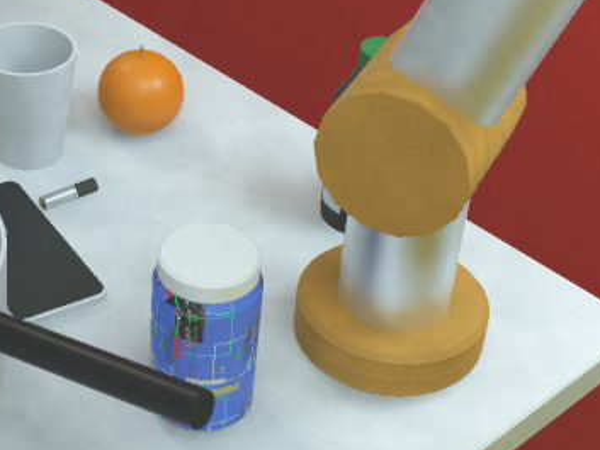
From the lens, pixel x=194, y=39 is about 1.78m away.
Seen from the camera, the cup at x=26, y=97 lies at a depth of 1.09m.
The estimated depth of the jar at x=208, y=315 from the camera is 0.87m.
